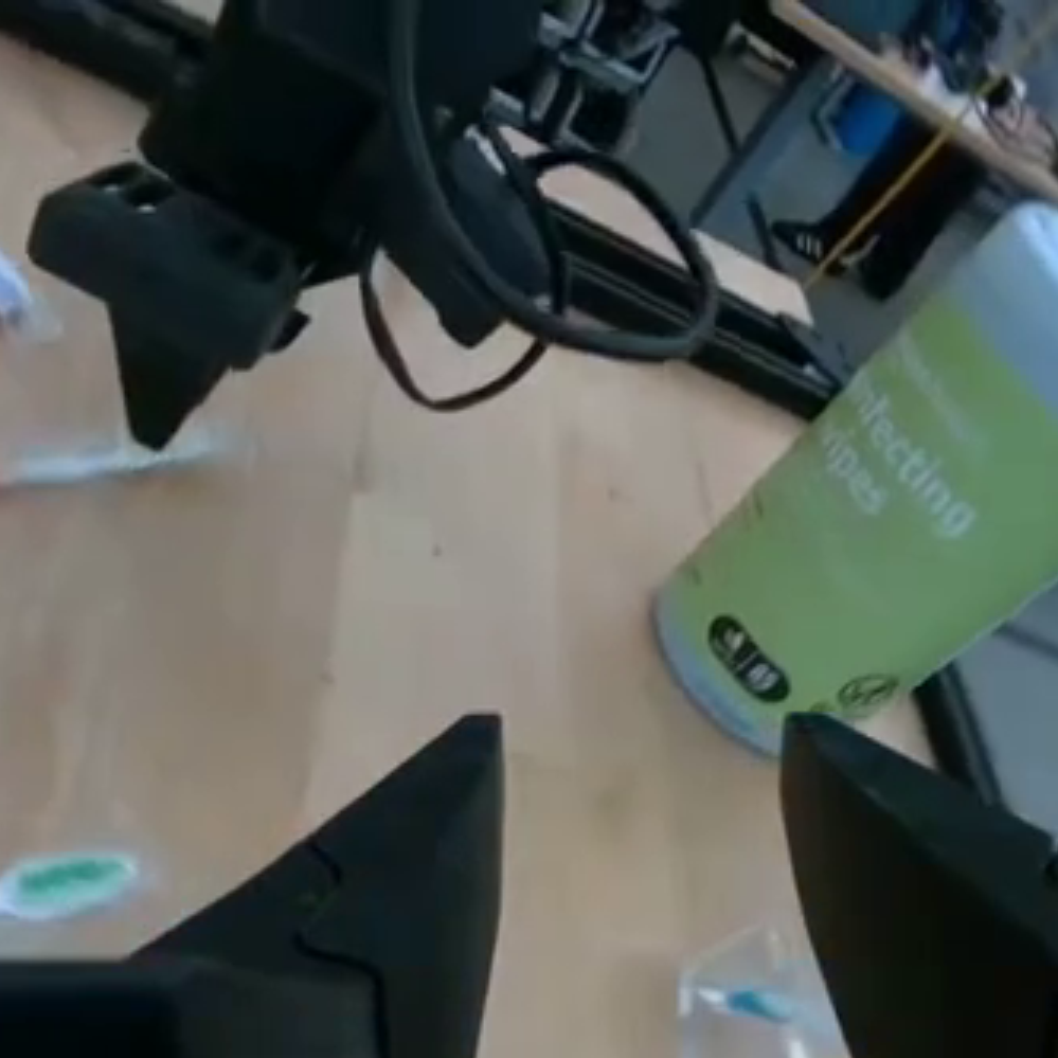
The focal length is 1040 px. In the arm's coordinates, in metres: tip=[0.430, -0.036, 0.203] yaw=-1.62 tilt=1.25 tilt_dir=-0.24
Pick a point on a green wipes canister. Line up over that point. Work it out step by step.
Green wipes canister: at (1056, 398)
Where the gripper would land: below the image
Gap right in the image: about 0.164 m
Gap up in the image: about 0.199 m
Image right, in the arm's axes = (cos(yaw), sin(yaw)) = (cos(-1.62), sin(-1.62)) = (-0.049, -0.999)
Image up, in the arm's axes = (-sin(yaw), cos(yaw)) = (0.999, -0.049)
Move = gap right * image right + gap up * image up = 0.164 * (-0.049, -0.999) + 0.199 * (0.999, -0.049) = (0.191, -0.174) m
New position = tip + move = (0.430, -0.036) + (0.191, -0.174) = (0.621, -0.210) m
Length of the move = sqrt(0.191^2 + (-0.174)^2) = 0.258 m
Lined up before moving (within 0.02 m)? 0.258 >= 0.02, so no
